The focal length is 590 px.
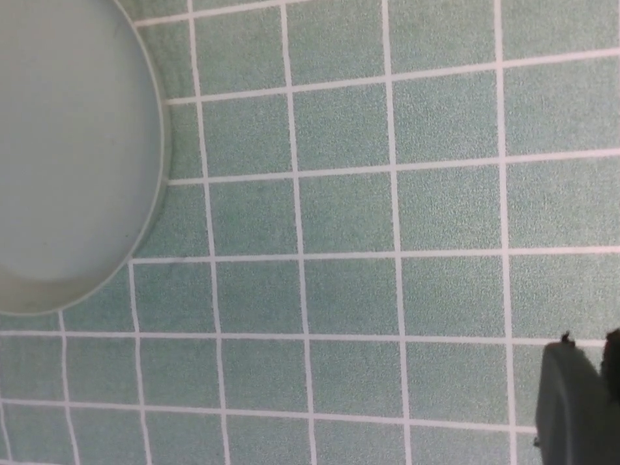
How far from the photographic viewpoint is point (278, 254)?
0.29m

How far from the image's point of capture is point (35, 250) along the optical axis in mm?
350

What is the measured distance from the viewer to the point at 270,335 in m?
0.30

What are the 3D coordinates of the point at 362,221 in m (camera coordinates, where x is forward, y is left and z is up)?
(0.277, -0.025, 0.005)

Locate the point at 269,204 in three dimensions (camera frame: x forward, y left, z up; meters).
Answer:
(0.295, 0.020, 0.014)

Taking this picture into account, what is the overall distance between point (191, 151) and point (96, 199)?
62 mm

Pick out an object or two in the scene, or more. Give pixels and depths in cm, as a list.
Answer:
- plate (25, 160): 34.6 cm

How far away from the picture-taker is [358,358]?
0.28m

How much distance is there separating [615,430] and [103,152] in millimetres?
299

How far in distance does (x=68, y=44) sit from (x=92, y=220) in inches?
3.67

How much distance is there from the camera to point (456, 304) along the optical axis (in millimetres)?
264

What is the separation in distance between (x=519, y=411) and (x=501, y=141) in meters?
0.12

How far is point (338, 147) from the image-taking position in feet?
0.91

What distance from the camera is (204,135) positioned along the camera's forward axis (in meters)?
0.30

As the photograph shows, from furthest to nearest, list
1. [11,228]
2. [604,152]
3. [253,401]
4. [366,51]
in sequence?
[11,228], [253,401], [366,51], [604,152]

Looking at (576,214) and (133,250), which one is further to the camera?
(133,250)

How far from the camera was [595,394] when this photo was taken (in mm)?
81

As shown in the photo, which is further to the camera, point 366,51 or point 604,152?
point 366,51
